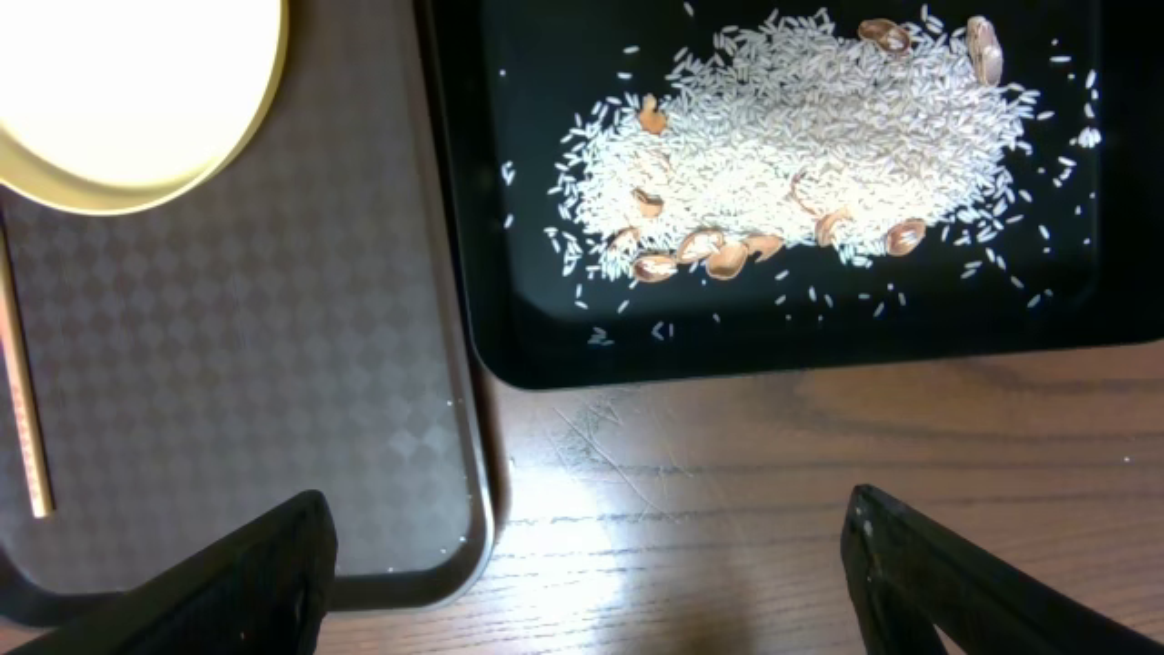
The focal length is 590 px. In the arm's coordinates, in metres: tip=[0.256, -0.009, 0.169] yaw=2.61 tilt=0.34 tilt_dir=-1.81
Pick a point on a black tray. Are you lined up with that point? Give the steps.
Black tray: pixel (555, 42)
Going straight down, the gripper lands at: (617, 366)
Offset right in the image ≈ -0.029 m
Offset up in the image ≈ 0.142 m
Image right, in the arm's axes = (cos(yaw), sin(yaw)) = (cos(2.61), sin(2.61)) = (-0.862, 0.507)
Image up, in the arm's axes = (-sin(yaw), cos(yaw)) = (-0.507, -0.862)
Move = offset right · image right + offset up · image up = -0.029 · (-0.862, 0.507) + 0.142 · (-0.507, -0.862) = (-0.047, -0.137) m
Goal = tip + move = (0.256, -0.009) + (-0.047, -0.137) = (0.209, -0.146) m
Distance to move = √((-0.047)² + (-0.137)²) = 0.145 m
Lined up (within 0.02 m)? 0.145 ≥ 0.02, so no
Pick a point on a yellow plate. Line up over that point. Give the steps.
Yellow plate: pixel (139, 79)
Going straight down, the gripper lands at: (617, 366)
Offset right in the image ≈ -0.230 m
Offset up in the image ≈ 0.133 m
Image right, in the arm's axes = (cos(yaw), sin(yaw)) = (cos(2.61), sin(2.61)) = (-0.862, 0.507)
Image up, in the arm's axes = (-sin(yaw), cos(yaw)) = (-0.507, -0.862)
Move = offset right · image right + offset up · image up = -0.230 · (-0.862, 0.507) + 0.133 · (-0.507, -0.862) = (0.131, -0.231) m
Goal = tip + move = (0.256, -0.009) + (0.131, -0.231) = (0.387, -0.240) m
Distance to move = √(0.131² + (-0.231)²) = 0.266 m
Lined up already (within 0.02 m)? 0.266 ≥ 0.02, so no
